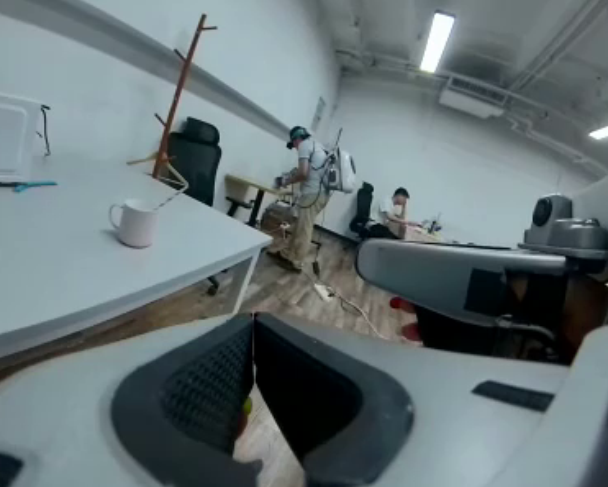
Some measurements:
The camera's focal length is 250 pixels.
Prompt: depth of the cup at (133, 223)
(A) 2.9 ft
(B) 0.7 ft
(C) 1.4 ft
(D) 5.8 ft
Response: (C)

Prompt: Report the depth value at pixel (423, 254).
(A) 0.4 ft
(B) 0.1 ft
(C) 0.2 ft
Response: (A)

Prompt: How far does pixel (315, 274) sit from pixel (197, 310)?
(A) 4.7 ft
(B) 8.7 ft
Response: (A)

